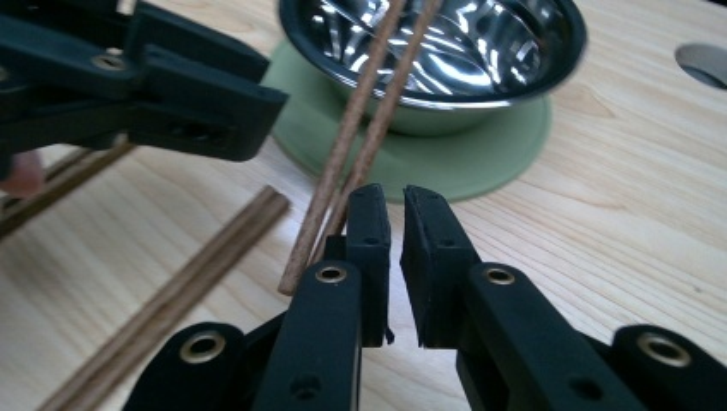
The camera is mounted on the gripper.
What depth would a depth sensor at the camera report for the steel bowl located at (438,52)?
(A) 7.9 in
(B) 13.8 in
(A) 7.9 in
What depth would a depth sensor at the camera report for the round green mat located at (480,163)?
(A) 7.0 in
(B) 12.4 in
(A) 7.0 in
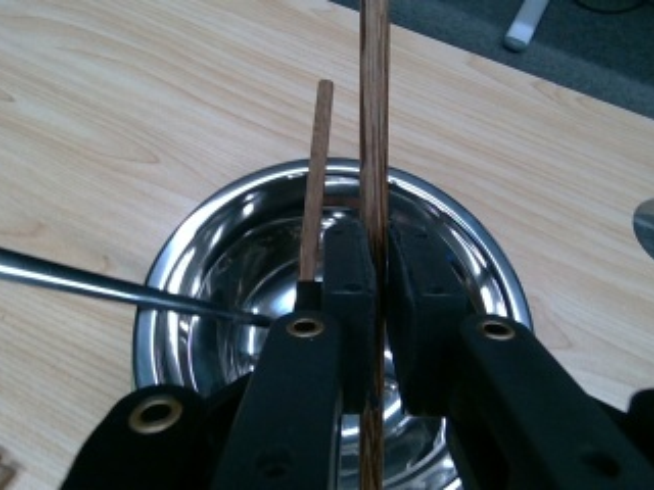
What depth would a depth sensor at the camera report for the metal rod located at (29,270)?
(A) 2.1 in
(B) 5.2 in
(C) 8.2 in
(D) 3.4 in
(B) 5.2 in
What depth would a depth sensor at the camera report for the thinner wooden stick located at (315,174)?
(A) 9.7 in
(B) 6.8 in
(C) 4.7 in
(B) 6.8 in
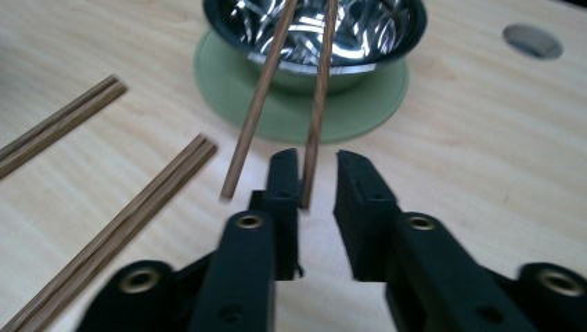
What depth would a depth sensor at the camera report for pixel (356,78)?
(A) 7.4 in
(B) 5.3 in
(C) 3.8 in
(A) 7.4 in
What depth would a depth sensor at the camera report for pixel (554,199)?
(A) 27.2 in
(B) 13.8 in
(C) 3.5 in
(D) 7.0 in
(D) 7.0 in
